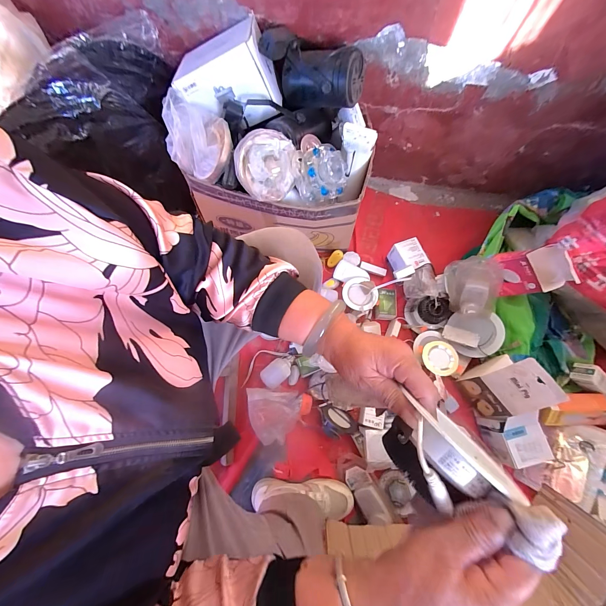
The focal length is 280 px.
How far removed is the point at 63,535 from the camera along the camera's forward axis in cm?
16.0

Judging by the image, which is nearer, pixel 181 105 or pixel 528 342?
pixel 181 105

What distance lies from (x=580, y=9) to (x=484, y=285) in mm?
523

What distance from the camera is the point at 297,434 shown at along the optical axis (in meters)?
0.745

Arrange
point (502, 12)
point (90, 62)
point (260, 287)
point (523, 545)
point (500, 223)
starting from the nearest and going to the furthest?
point (523, 545) → point (260, 287) → point (502, 12) → point (90, 62) → point (500, 223)

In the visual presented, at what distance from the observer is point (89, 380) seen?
0.603 feet

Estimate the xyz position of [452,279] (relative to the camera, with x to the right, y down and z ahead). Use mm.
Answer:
(394, -63, 739)

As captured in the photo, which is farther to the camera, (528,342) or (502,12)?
(528,342)

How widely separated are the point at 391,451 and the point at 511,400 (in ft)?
1.819

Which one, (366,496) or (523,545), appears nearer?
(523,545)

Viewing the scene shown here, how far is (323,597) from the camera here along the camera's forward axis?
0.215 m

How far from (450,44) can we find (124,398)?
83.9 centimetres

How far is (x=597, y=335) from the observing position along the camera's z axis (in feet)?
2.513

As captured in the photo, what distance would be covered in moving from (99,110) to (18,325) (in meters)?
0.743

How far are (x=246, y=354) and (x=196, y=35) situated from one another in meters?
0.812

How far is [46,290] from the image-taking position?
6.90 inches

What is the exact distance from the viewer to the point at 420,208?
0.967 m

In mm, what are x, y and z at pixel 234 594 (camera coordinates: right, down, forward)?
(-58, 247, 238)

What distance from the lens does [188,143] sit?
0.606m

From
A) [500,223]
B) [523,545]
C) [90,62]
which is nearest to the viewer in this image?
[523,545]

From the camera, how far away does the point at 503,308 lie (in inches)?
29.51

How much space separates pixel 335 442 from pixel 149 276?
673mm

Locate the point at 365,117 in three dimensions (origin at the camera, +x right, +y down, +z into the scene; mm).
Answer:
(158, -471, 711)
